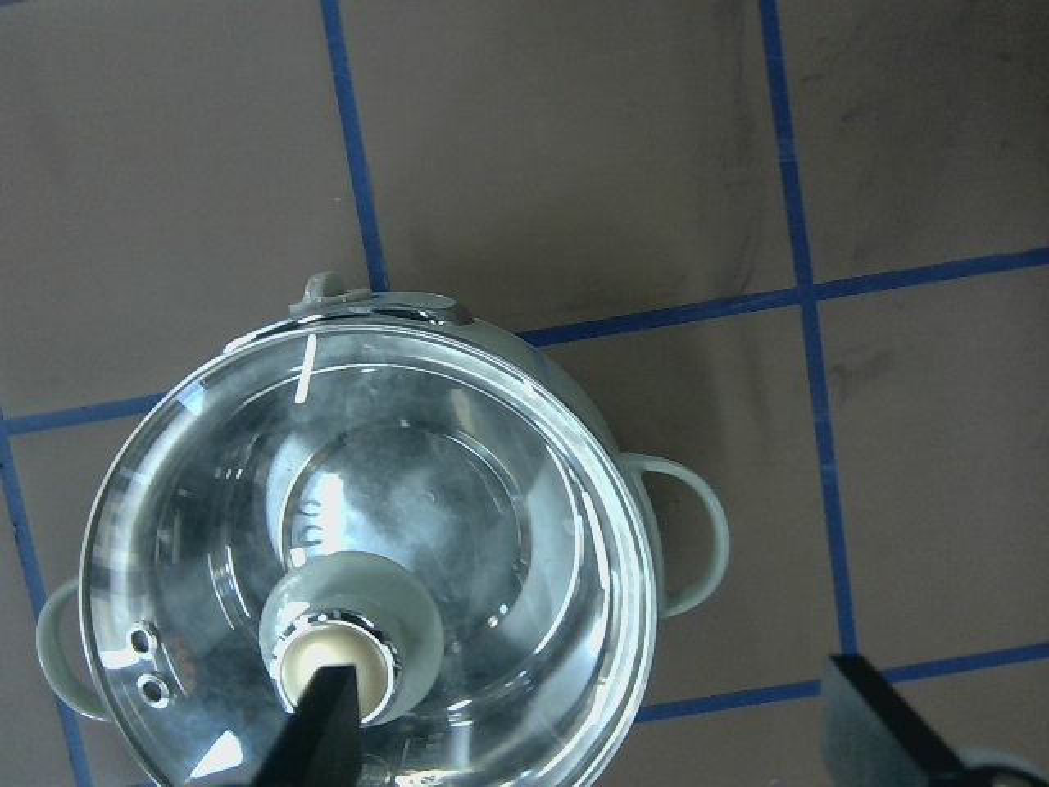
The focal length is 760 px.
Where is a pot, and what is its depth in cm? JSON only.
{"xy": [381, 491], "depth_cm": 37.2}
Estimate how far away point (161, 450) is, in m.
0.316
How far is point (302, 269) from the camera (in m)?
0.434
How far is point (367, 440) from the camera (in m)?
0.366
